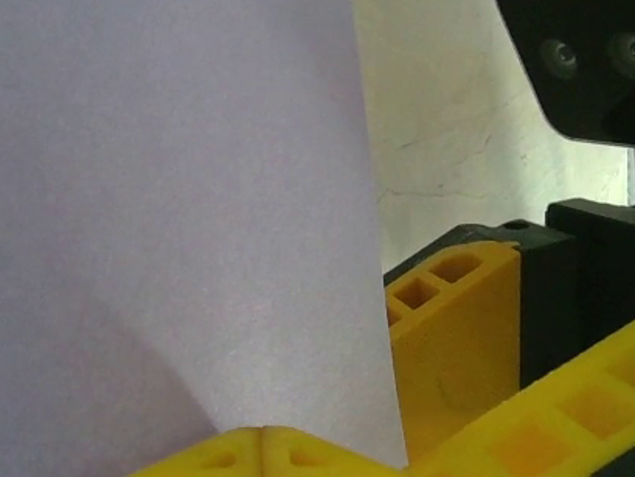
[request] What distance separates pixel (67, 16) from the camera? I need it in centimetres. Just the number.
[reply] 8.3
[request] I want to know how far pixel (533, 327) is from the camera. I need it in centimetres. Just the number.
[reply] 15.1
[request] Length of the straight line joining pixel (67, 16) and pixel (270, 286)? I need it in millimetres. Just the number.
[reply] 55
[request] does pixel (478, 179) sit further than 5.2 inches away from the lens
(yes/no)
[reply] yes
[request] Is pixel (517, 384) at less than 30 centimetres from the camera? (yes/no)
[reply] yes
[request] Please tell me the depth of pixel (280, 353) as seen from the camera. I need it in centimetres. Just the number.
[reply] 11.1
